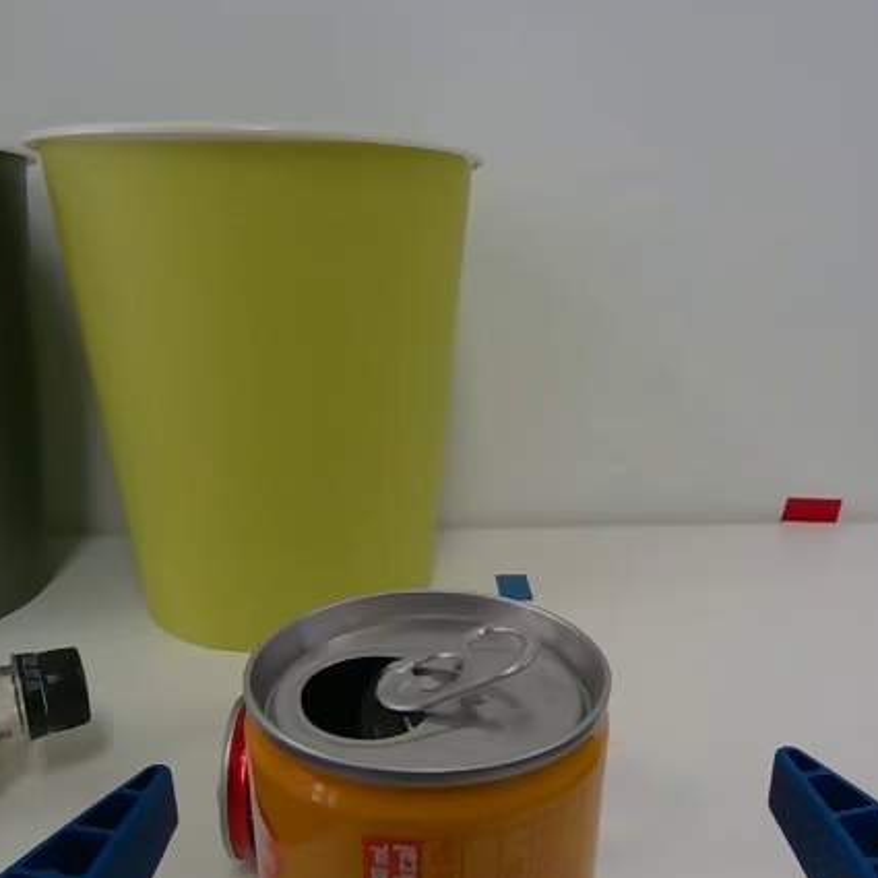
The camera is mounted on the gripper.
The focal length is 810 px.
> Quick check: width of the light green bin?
Measured across, the light green bin comes to 17.0 cm.
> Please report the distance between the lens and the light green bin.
Along the camera's viewing axis, the light green bin is 34.2 cm out.
